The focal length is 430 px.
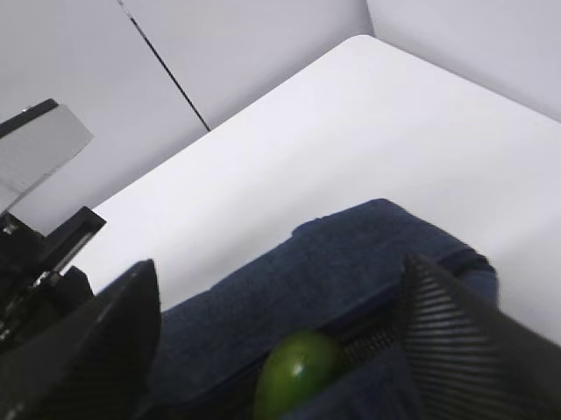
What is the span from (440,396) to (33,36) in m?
0.610

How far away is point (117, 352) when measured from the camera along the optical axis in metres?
0.090

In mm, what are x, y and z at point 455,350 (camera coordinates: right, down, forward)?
(34, 31, 86)

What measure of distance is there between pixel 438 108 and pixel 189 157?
13.94 inches

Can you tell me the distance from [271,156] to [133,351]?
1.564 feet

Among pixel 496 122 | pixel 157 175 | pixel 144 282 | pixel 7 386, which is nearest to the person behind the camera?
pixel 7 386

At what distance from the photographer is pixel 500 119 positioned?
453 millimetres

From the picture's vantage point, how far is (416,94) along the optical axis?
1.743 ft

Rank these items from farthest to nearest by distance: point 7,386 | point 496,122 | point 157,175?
point 157,175 → point 496,122 → point 7,386

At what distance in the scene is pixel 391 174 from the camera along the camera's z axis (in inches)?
18.23

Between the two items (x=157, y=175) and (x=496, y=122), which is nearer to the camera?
(x=496, y=122)

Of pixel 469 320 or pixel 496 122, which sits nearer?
pixel 469 320

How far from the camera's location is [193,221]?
0.545 meters

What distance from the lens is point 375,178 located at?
468mm

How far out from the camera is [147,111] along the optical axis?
2.151 ft

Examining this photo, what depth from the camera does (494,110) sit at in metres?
0.464

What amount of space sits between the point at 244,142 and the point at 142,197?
6.65 inches

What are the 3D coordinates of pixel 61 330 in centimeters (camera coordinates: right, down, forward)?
(-4.2, 2.6, 8.2)

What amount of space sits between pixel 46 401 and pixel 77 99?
619 millimetres

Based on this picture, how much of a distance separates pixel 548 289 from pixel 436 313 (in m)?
0.291

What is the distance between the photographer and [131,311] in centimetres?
9.7

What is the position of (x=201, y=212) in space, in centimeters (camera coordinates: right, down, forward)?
(-10.4, 2.3, 55.0)

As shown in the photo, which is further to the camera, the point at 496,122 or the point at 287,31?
the point at 287,31
